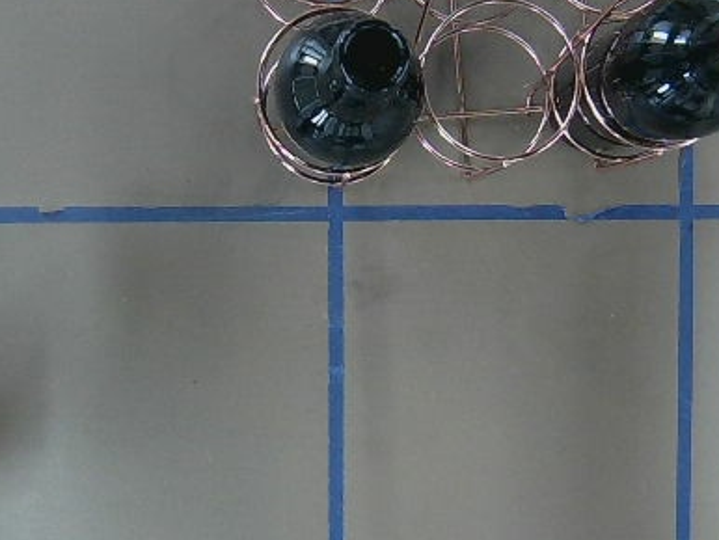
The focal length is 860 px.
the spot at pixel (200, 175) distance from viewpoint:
21.9 inches
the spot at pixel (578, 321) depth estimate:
22.6 inches
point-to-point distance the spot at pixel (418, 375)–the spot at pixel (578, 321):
4.5 inches
